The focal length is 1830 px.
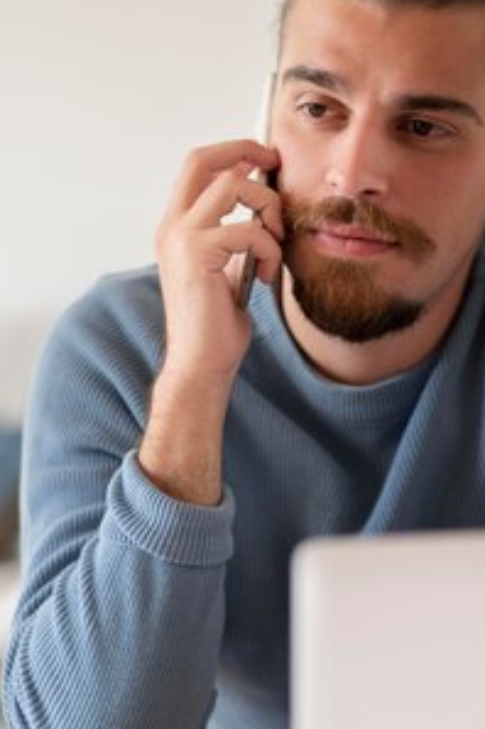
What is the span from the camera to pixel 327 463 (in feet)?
5.53

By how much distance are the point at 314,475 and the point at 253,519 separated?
0.07 m

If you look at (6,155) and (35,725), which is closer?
(35,725)

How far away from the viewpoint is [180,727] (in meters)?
1.42

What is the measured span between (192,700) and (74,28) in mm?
2641

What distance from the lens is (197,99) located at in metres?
3.87

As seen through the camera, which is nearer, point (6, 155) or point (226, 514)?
point (226, 514)

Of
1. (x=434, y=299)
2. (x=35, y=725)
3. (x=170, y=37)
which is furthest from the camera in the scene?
(x=170, y=37)

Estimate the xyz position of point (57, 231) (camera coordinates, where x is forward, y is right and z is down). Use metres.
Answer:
(3.92, -0.39, -0.28)

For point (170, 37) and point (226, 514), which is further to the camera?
point (170, 37)

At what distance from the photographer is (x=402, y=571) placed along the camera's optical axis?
0.70 m

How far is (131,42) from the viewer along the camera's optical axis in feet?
12.7

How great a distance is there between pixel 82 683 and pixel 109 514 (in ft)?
0.44

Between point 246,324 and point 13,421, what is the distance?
2093 millimetres

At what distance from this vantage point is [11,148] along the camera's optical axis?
3.91m

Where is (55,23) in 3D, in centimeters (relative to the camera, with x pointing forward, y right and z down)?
(388, -39, -71)

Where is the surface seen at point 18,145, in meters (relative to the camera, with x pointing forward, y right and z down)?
(3.91, -0.47, -0.46)

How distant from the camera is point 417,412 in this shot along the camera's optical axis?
65.7 inches

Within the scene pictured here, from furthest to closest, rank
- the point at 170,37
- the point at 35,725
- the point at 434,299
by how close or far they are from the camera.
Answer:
1. the point at 170,37
2. the point at 434,299
3. the point at 35,725

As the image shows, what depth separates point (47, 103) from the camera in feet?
12.8

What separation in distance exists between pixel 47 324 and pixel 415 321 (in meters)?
2.08

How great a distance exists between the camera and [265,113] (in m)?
1.88

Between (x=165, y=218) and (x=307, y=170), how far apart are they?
136 millimetres
